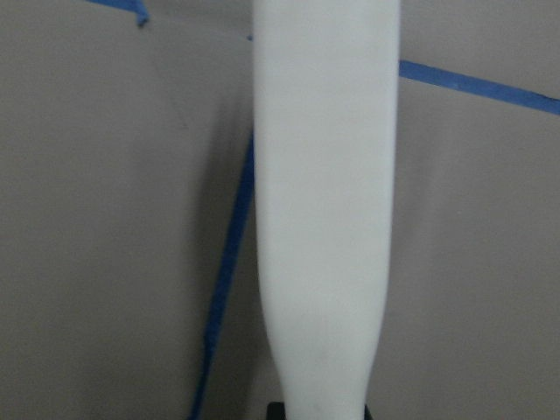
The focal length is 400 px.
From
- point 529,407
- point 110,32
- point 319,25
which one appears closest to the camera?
point 319,25

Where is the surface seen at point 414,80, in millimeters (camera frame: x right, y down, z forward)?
(83, -80, 254)

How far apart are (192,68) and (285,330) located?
0.623 ft

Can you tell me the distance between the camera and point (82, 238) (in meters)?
0.257

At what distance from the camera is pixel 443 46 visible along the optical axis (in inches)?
9.93

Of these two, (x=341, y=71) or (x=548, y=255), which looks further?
(x=548, y=255)

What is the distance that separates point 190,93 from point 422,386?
248 millimetres

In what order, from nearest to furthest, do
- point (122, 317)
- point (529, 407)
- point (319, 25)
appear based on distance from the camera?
1. point (319, 25)
2. point (122, 317)
3. point (529, 407)

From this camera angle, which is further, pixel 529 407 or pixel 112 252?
pixel 529 407

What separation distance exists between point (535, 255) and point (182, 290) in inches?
9.32

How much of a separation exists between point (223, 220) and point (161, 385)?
119 millimetres

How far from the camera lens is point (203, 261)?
26.2 centimetres

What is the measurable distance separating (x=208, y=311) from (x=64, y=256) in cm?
9.8

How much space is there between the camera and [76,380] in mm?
267

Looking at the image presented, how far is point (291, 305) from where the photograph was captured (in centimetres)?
10.9

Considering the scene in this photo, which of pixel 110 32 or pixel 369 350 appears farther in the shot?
pixel 110 32

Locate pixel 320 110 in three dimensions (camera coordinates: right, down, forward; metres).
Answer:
(0.010, -0.025, 0.105)

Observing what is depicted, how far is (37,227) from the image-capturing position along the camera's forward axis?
0.256 m

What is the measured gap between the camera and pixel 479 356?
0.278 meters

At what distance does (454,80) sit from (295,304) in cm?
20.9

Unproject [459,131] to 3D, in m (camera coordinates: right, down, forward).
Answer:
(0.114, -0.049, 0.259)

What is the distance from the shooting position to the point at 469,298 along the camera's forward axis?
0.273 meters

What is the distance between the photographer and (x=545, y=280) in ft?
0.898
